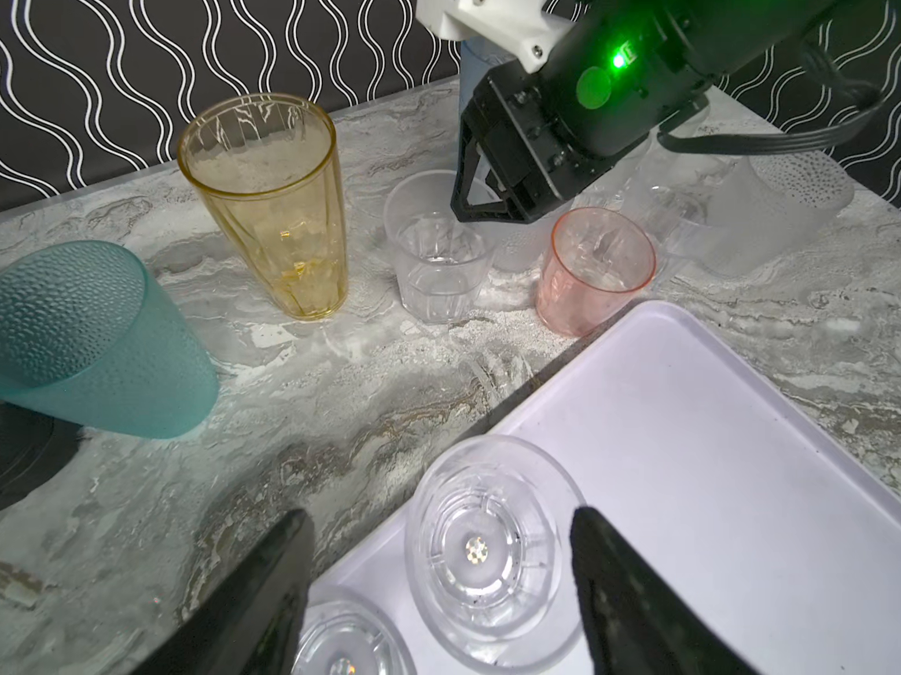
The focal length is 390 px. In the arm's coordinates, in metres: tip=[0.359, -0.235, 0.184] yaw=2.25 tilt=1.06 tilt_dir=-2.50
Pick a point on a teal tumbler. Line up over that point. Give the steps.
Teal tumbler: at (73, 340)
Going straight down, the gripper lands at: (424, 564)
Error right in the picture ≈ -0.204 m
Error up in the picture ≈ 0.098 m
Picture right, in the arm's axes = (cos(yaw), sin(yaw)) = (cos(2.25), sin(2.25)) = (-0.628, 0.778)
Picture up, in the arm's axes = (-sin(yaw), cos(yaw)) = (-0.778, -0.628)
Move = error right · picture right + error up · picture up = -0.204 · (-0.628, 0.778) + 0.098 · (-0.778, -0.628) = (0.052, -0.220) m
Goal = tip + move = (0.359, -0.235) + (0.052, -0.220) = (0.411, -0.455) m
Distance to move = √(0.052² + (-0.220)²) = 0.226 m
Lined up to begin with (within 0.02 m)? 0.226 ≥ 0.02, so no
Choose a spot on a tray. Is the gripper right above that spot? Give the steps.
Tray: at (806, 565)
Going straight down, the gripper lands at: (424, 564)
Error right in the picture ≈ 0.245 m
Error up in the picture ≈ -0.001 m
Picture right, in the arm's axes = (cos(yaw), sin(yaw)) = (cos(2.25), sin(2.25)) = (-0.628, 0.778)
Picture up, in the arm's axes = (-sin(yaw), cos(yaw)) = (-0.778, -0.628)
Move = error right · picture right + error up · picture up = 0.245 · (-0.628, 0.778) + (-0.001) · (-0.778, -0.628) = (-0.153, 0.191) m
Goal = tip + move = (0.359, -0.235) + (-0.153, 0.191) = (0.206, -0.044) m
Distance to move = √((-0.153)² + 0.191²) = 0.245 m
Lined up (within 0.02 m)? 0.245 ≥ 0.02, so no
